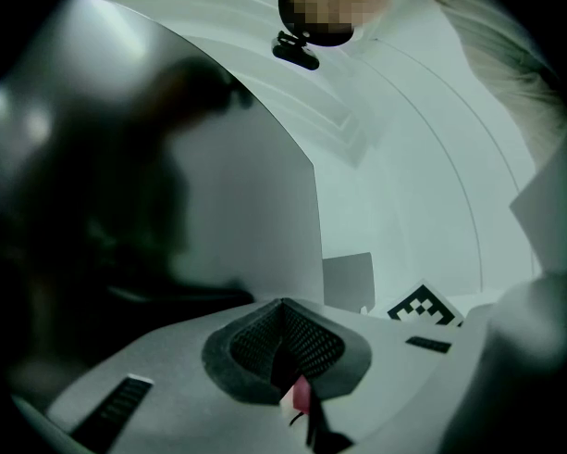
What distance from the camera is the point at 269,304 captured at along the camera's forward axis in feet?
0.317

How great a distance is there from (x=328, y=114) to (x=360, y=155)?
1.149 feet

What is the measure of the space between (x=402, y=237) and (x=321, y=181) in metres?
0.552

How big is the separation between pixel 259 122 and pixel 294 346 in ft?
0.710

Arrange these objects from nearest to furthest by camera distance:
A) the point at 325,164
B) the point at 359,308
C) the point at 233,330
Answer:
the point at 233,330 → the point at 359,308 → the point at 325,164

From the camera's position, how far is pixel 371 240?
0.675m

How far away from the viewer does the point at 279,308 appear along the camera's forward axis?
0.322 feet

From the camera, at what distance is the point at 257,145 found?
0.134m

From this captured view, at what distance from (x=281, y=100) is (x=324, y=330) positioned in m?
0.857

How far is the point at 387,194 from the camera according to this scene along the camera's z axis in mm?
701

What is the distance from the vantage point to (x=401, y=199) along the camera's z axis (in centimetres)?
64.1

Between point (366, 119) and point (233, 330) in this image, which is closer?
point (233, 330)

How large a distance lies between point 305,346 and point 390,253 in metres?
0.835

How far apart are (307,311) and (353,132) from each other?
3.770 feet

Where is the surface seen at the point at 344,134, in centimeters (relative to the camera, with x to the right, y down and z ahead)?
(42.5, -63.9, 83.2)

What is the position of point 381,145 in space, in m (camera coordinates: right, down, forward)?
(0.620, -0.518, 0.713)

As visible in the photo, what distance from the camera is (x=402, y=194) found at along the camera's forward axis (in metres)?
0.636

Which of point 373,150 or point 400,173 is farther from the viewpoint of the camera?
point 373,150

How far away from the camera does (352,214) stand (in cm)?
62.3

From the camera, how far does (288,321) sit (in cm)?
9.3

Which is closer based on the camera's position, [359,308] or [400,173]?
[359,308]

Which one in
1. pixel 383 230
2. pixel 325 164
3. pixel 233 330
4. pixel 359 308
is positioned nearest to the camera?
pixel 233 330

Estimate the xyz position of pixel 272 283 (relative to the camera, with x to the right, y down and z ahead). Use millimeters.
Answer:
(-11, 57, 135)
